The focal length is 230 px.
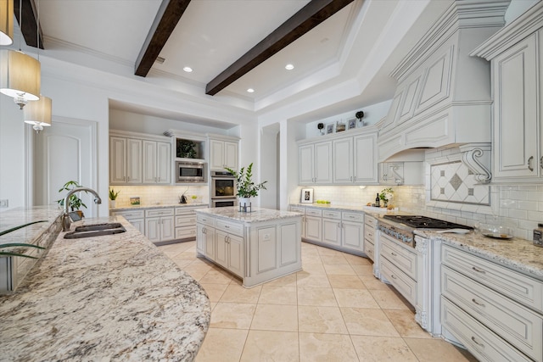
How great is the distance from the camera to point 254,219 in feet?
9.44

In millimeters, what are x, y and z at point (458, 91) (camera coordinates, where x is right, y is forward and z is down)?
(1593, 1986, -759)

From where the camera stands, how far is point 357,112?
474cm

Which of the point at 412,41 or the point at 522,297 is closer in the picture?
the point at 522,297

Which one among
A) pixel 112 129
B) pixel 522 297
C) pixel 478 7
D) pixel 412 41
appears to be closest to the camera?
pixel 522 297

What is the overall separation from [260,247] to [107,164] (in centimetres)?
307

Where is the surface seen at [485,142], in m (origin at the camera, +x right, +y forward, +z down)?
(1.79, 1.94, -0.33)

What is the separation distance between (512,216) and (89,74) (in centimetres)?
560

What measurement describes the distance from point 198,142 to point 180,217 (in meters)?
1.91

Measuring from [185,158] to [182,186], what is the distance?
0.77m

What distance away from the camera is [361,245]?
4098 millimetres

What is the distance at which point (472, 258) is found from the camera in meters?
1.71

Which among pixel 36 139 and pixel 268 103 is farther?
pixel 268 103

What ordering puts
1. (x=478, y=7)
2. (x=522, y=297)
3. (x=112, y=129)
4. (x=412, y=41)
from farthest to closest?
(x=112, y=129), (x=412, y=41), (x=478, y=7), (x=522, y=297)

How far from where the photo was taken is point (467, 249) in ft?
5.71

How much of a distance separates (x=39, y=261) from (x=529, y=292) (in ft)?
9.08

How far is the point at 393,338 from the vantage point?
6.57 feet

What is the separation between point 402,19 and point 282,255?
121 inches

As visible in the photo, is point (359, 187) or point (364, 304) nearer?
point (364, 304)

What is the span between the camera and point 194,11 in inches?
109

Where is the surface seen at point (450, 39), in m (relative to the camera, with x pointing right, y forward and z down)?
(1.65, 2.14, -1.30)

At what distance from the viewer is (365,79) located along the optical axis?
12.0ft

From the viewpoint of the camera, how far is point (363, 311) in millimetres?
2416
